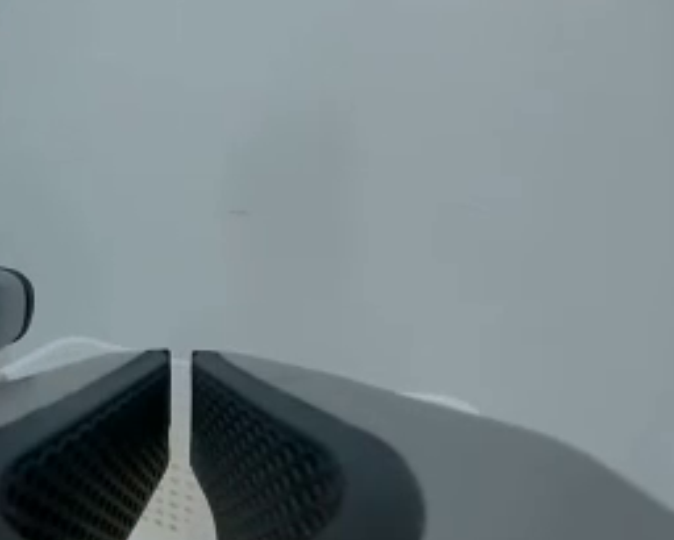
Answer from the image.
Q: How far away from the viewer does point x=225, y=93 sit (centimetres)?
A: 74.4 cm
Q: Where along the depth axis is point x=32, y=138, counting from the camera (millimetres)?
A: 805 mm
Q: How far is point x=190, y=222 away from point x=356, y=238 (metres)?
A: 0.350 m
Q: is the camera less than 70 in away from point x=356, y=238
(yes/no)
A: Yes
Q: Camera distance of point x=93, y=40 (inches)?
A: 28.5 in
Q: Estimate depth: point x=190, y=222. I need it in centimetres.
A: 82.5 cm
